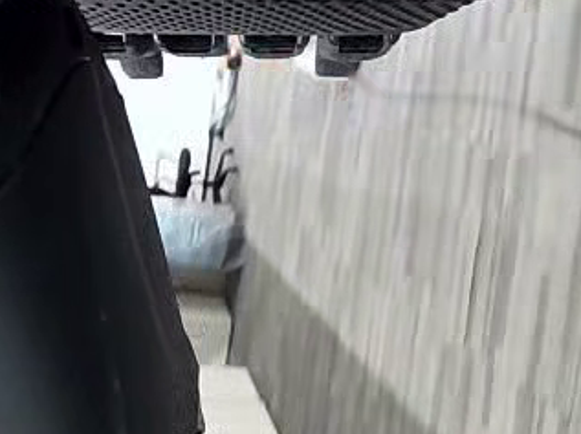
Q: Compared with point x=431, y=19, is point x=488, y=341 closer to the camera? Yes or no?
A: No
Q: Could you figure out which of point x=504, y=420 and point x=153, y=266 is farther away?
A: point x=504, y=420
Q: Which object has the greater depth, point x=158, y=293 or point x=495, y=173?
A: point x=495, y=173
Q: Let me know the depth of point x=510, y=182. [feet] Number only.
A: 4.3
